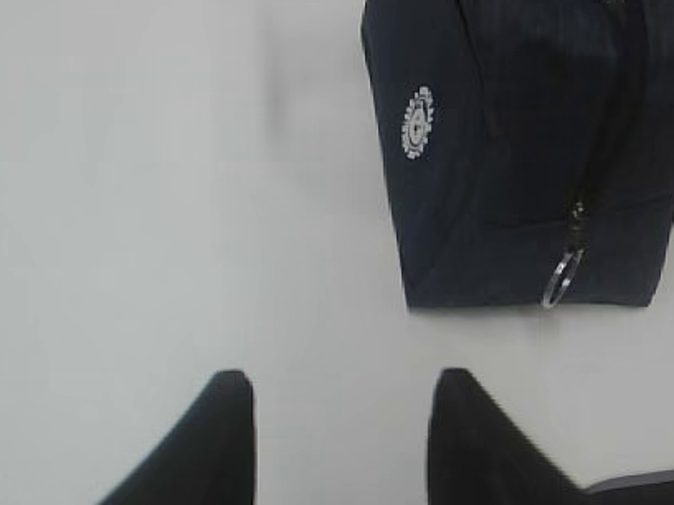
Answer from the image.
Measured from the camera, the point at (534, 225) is 33.5 cm away.
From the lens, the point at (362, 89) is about 49.8 cm away.
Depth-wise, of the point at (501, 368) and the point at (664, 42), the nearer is the point at (664, 42).
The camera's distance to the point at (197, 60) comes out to 51.4 cm.
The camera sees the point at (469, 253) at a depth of 35.3 cm.
